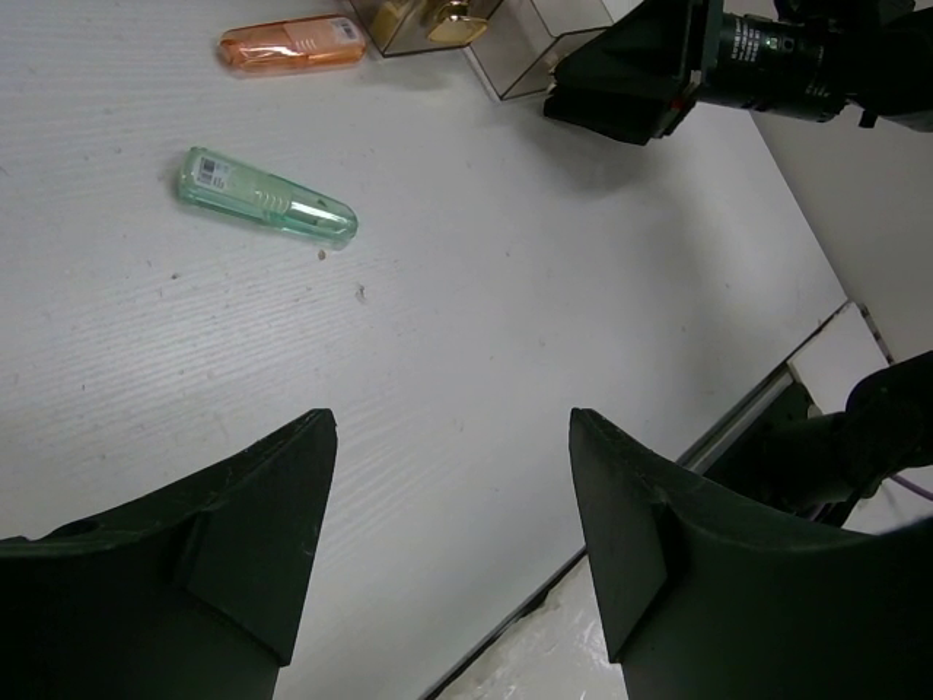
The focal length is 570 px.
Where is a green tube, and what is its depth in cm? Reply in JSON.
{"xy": [215, 181], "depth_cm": 25.7}
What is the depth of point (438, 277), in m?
0.33
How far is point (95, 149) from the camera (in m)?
0.25
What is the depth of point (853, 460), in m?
0.37
